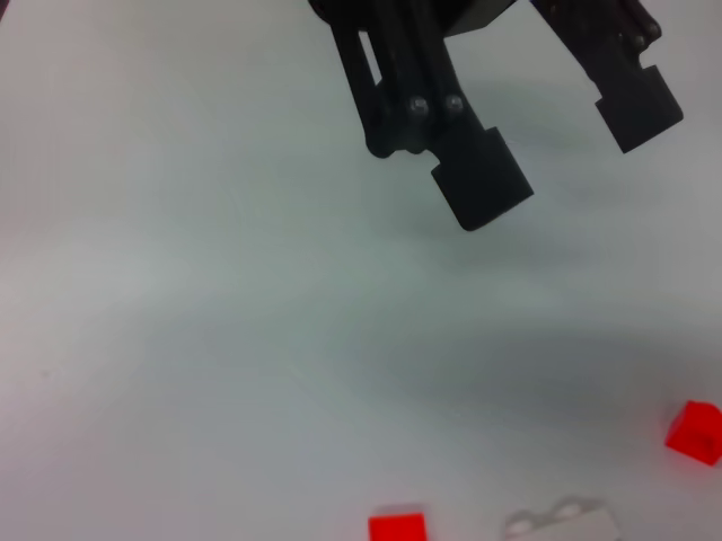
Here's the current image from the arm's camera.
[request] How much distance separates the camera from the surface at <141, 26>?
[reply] 35.8 cm.
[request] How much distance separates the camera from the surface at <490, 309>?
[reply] 24.7 cm.
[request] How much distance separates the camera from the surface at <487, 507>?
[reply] 20.0 cm.
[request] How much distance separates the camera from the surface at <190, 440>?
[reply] 21.1 cm.
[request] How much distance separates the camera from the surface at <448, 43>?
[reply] 35.7 cm.
